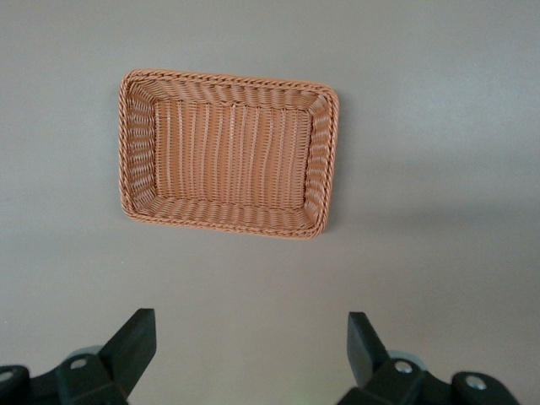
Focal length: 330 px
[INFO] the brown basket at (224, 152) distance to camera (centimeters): 57.6
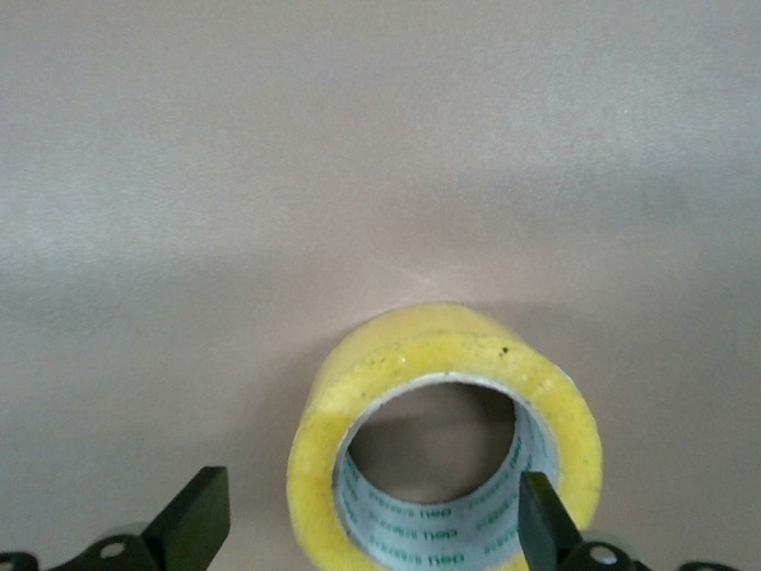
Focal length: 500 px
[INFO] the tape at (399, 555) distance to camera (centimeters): 17.5
